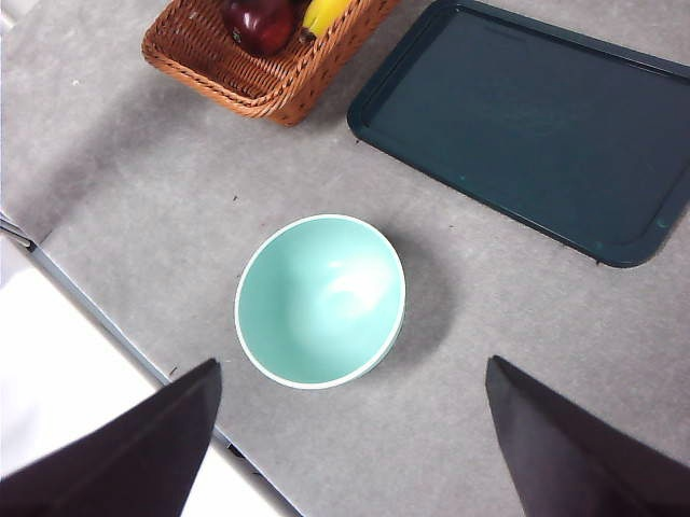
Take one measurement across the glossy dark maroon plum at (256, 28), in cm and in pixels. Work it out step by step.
True size ≈ 6.2 cm
Endpoints: (226, 28), (294, 28)
Apparent size = 294 - 226 = 68 px
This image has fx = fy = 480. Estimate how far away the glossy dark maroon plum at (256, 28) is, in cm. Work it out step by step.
Depth = focal length × true size / apparent size = 480 × 6.2 / 68 = 43.8 cm
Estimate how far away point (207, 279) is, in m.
0.419
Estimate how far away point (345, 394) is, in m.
0.349
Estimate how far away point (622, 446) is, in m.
0.079
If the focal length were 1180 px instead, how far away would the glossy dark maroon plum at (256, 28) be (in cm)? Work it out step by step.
Depth = focal length × true size / apparent size = 1180 × 6.2 / 68 = 107.6 cm
